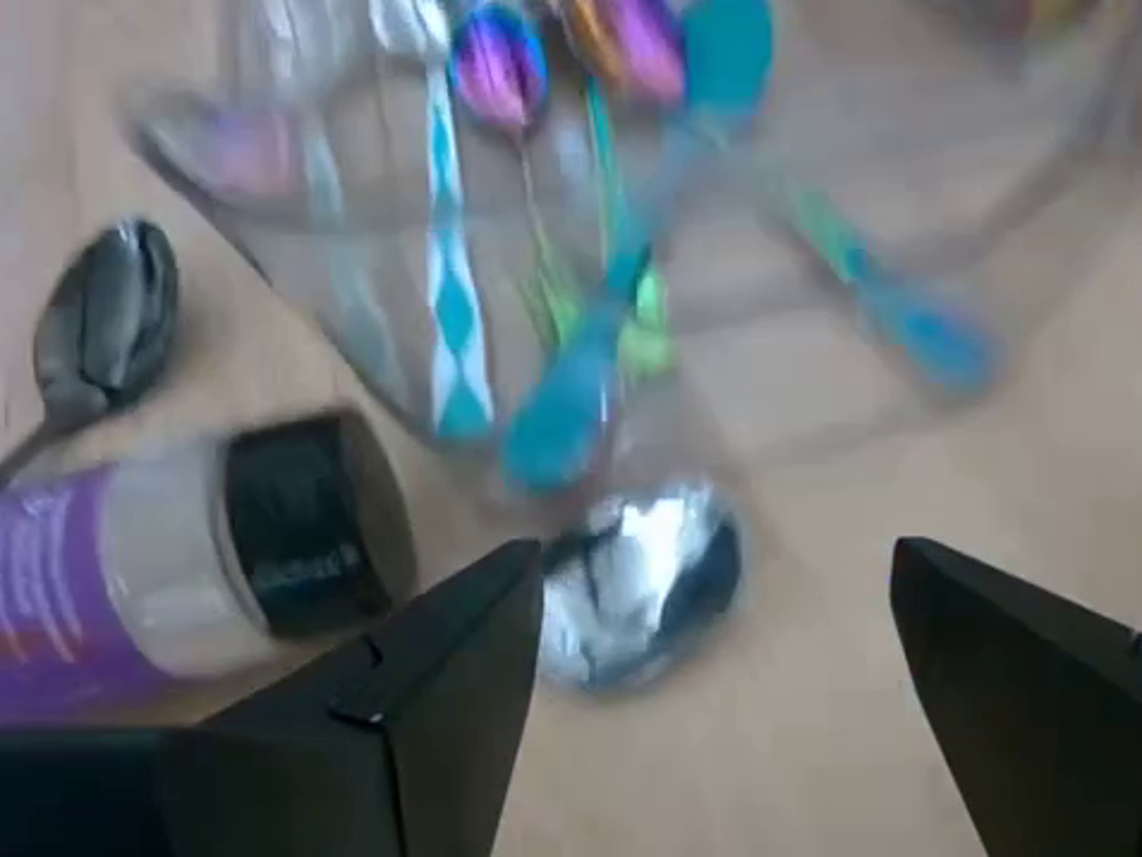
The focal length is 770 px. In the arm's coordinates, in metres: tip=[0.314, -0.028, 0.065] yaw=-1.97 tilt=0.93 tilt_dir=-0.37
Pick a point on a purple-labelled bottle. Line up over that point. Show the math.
Purple-labelled bottle: at (99, 575)
Spot straight below the gripper: (702, 687)
Gap right in the picture ≈ -0.107 m
Gap up in the picture ≈ 0.008 m
Picture right, in the arm's axes = (cos(yaw), sin(yaw)) = (cos(-1.97), sin(-1.97)) = (-0.389, -0.921)
Picture up, in the arm's axes = (-sin(yaw), cos(yaw)) = (0.921, -0.389)
Move = gap right × picture right + gap up × picture up = -0.107 × (-0.389, -0.921) + 0.008 × (0.921, -0.389) = (0.049, 0.095) m
Goal = tip + move = (0.314, -0.028) + (0.049, 0.095) = (0.363, 0.067) m
Length of the move = √(0.049² + 0.095²) = 0.107 m
Already lined up (within 0.02 m)? 0.107 ≥ 0.02, so no
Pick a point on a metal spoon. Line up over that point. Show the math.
Metal spoon: at (638, 582)
Spot straight below the gripper: (702, 687)
Gap right in the picture ≈ -0.013 m
Gap up in the picture ≈ 0.021 m
Picture right, in the arm's axes = (cos(yaw), sin(yaw)) = (cos(-1.97), sin(-1.97)) = (-0.389, -0.921)
Picture up, in the arm's axes = (-sin(yaw), cos(yaw)) = (0.921, -0.389)
Move = gap right × picture right + gap up × picture up = -0.013 × (-0.389, -0.921) + 0.021 × (0.921, -0.389) = (0.024, 0.004) m
Goal = tip + move = (0.314, -0.028) + (0.024, 0.004) = (0.338, -0.024) m
Length of the move = √(0.024² + 0.004²) = 0.024 m
Already lined up (within 0.02 m)? 0.024 ≥ 0.02, so no
